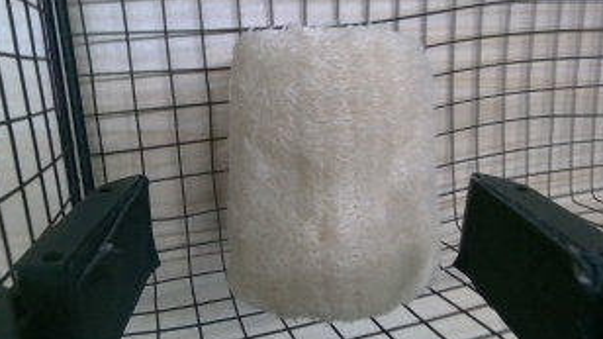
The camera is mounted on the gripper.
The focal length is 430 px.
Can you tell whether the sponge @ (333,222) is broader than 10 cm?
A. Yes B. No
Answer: B
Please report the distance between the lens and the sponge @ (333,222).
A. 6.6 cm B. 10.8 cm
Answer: B
